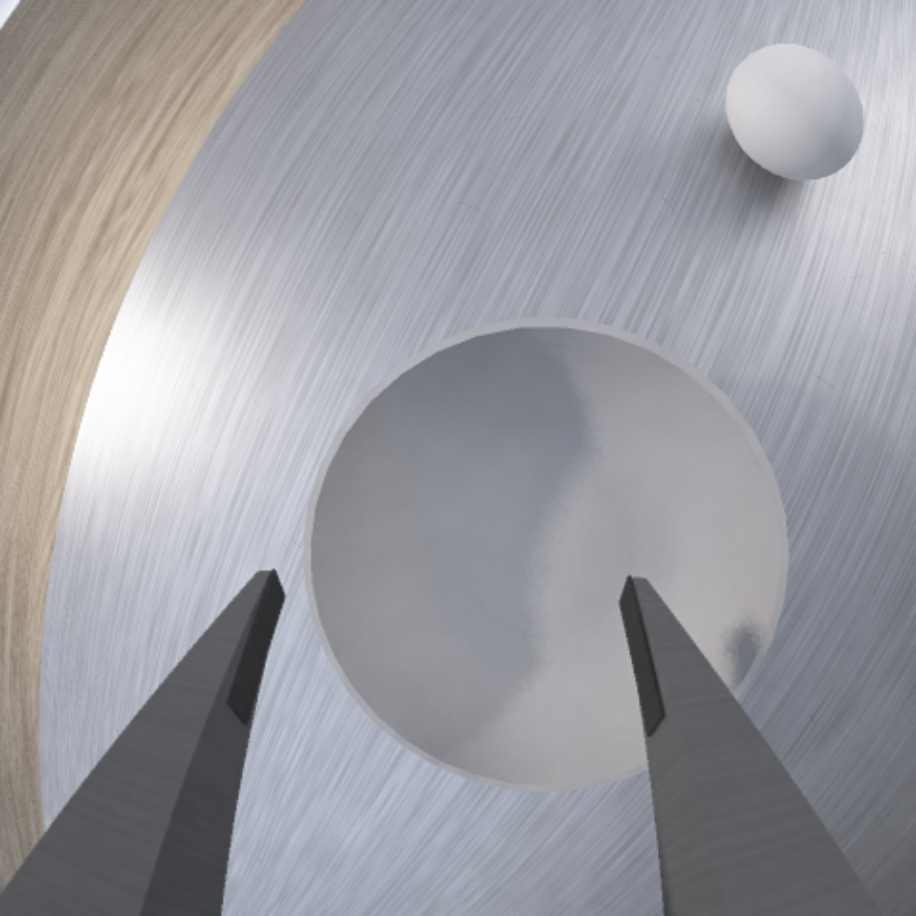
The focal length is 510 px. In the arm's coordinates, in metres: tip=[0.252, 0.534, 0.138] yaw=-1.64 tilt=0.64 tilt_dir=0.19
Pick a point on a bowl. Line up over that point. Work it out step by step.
Bowl: at (535, 546)
Going straight down, the gripper lands at: (496, 537)
Error right in the image ≈ 0.014 m
Error up in the image ≈ -0.003 m
Image right, in the arm's axes = (cos(yaw), sin(yaw)) = (cos(-1.64), sin(-1.64)) = (-0.069, -0.998)
Image up, in the arm's axes = (-sin(yaw), cos(yaw)) = (0.998, -0.069)
Move = error right × image right + error up × image up = 0.014 × (-0.069, -0.998) + (-0.003) × (0.998, -0.069) = (-0.004, -0.014) m
Target = tip + move = (0.252, 0.534) + (-0.004, -0.014) = (0.248, 0.520) m
Length of the move = √((-0.004)² + (-0.014)²) = 0.015 m
Lined up to begin with (within 0.02 m)? 0.015 < 0.02, so yes
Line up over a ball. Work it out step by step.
Ball: at (794, 111)
Going straight down, the gripper lands at: (496, 537)
Error right in the image ≈ 0.108 m
Error up in the image ≈ 0.149 m
Image right, in the arm's axes = (cos(yaw), sin(yaw)) = (cos(-1.64), sin(-1.64)) = (-0.069, -0.998)
Image up, in the arm's axes = (-sin(yaw), cos(yaw)) = (0.998, -0.069)
Move = error right × image right + error up × image up = 0.108 × (-0.069, -0.998) + 0.149 × (0.998, -0.069) = (0.141, -0.118) m
Target = tip + move = (0.252, 0.534) + (0.141, -0.118) = (0.393, 0.416) m
Length of the move = √(0.141² + (-0.118)²) = 0.184 m
Lined up to begin with (within 0.02 m)? 0.184 ≥ 0.02, so no
